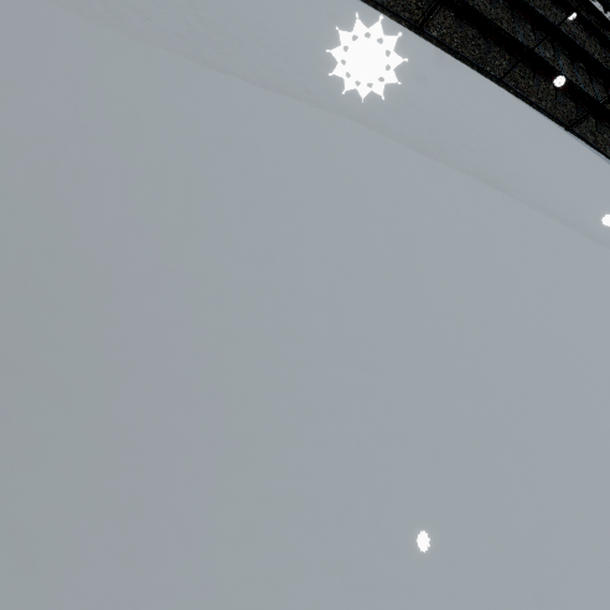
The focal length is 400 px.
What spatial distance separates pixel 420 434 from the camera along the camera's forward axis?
2.90 metres

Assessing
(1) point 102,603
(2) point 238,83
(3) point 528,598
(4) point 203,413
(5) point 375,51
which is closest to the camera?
(5) point 375,51

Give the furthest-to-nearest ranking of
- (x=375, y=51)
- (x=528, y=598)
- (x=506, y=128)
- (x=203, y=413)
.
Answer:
1. (x=506, y=128)
2. (x=528, y=598)
3. (x=203, y=413)
4. (x=375, y=51)

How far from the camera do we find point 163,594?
74.6 inches

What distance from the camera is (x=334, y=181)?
3422 millimetres

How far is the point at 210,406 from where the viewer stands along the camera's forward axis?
227 cm

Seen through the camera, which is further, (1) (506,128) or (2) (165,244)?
(1) (506,128)

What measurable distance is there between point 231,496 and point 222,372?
65cm

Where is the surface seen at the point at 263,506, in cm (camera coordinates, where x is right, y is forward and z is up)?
(-23, 223, -108)

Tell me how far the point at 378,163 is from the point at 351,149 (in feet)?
1.07

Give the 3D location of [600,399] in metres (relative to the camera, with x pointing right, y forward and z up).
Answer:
(3.05, 4.17, -0.96)

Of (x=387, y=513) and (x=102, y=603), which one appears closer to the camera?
(x=102, y=603)

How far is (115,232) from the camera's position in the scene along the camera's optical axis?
2359 millimetres

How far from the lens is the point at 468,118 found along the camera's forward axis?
217 inches

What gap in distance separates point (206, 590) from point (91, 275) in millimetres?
1694

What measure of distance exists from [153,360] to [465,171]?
4700 millimetres

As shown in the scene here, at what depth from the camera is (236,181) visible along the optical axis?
2.92m

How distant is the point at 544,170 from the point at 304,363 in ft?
18.8

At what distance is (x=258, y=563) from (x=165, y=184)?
2304 mm

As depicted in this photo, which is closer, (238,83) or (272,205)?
(272,205)

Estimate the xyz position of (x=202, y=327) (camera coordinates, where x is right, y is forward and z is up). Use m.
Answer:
(-0.62, 2.41, -0.13)

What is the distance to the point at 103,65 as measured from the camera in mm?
2726

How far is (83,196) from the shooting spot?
91.8 inches
